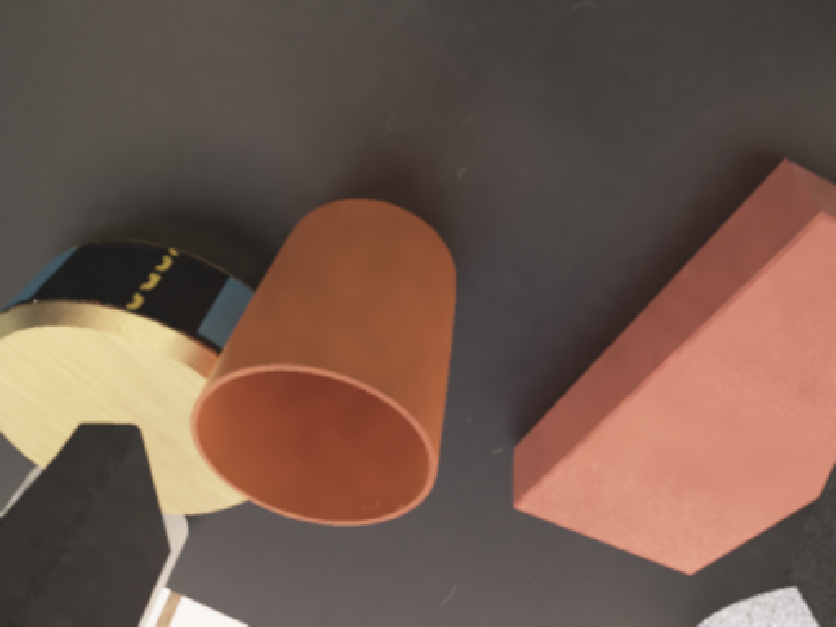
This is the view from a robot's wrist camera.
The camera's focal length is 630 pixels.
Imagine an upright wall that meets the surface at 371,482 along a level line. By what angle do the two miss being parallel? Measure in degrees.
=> 0°.
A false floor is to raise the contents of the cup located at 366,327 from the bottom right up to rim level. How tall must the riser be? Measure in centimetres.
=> 5.8cm.
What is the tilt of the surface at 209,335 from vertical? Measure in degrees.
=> 0°.
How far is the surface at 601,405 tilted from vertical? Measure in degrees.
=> 0°.
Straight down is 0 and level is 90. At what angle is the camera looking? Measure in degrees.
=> 41°.
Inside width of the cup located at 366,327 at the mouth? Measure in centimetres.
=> 4.7cm.
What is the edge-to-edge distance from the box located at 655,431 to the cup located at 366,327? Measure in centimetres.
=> 4.4cm.
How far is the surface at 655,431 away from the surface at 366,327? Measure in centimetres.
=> 8.6cm.
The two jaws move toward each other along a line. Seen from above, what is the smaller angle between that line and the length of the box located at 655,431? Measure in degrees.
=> 67°.
